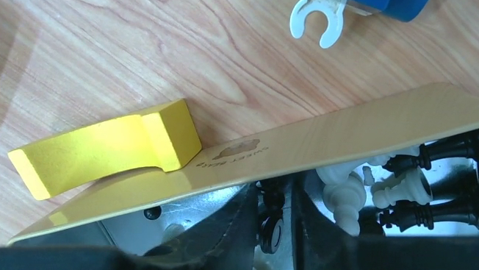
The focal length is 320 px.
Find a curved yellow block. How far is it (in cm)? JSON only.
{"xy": [147, 138], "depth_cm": 13.4}
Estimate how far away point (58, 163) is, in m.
0.14
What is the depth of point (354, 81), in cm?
13.2
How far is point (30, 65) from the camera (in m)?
0.14
